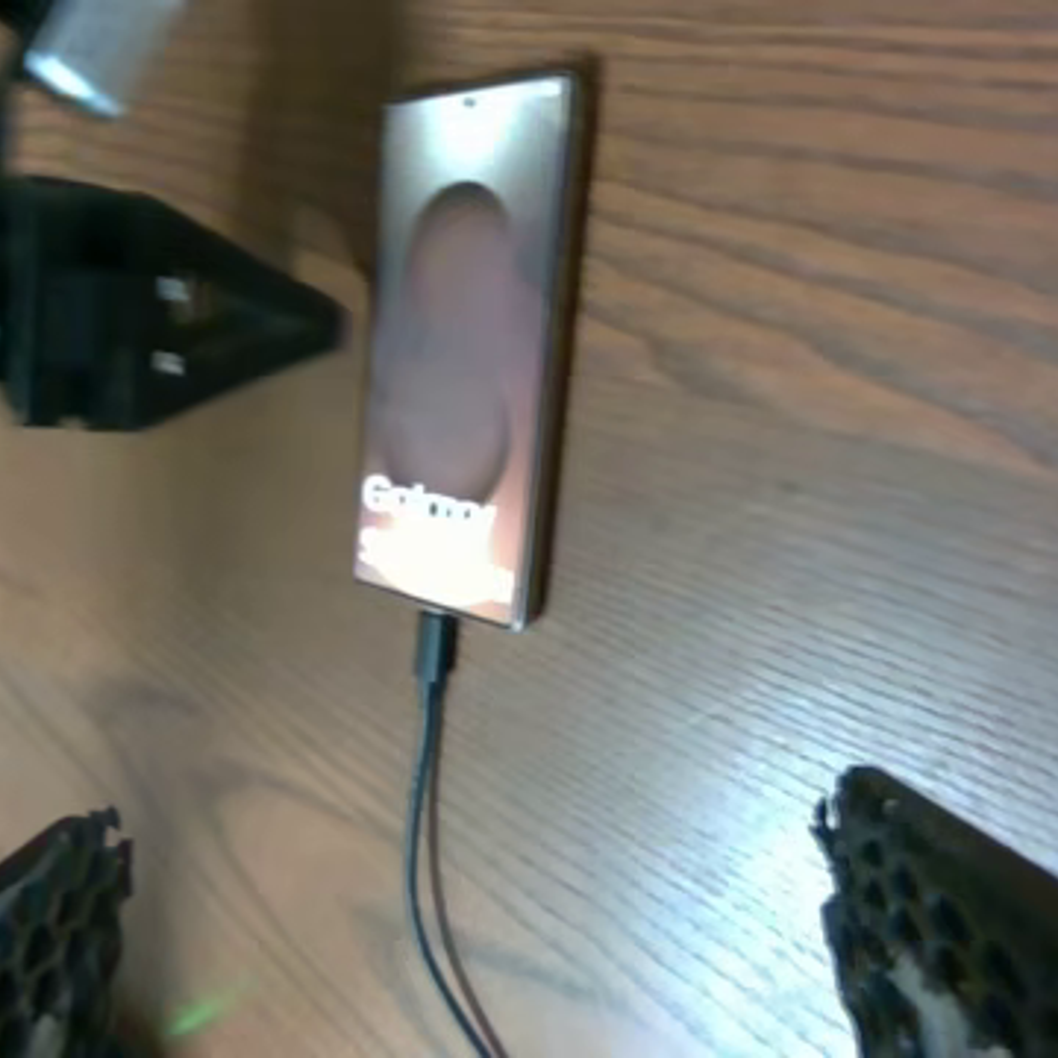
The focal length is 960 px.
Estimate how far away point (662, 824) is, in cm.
27.0
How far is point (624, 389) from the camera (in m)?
0.269
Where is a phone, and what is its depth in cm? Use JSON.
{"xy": [483, 142], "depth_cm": 28.3}
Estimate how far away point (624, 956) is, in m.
0.282
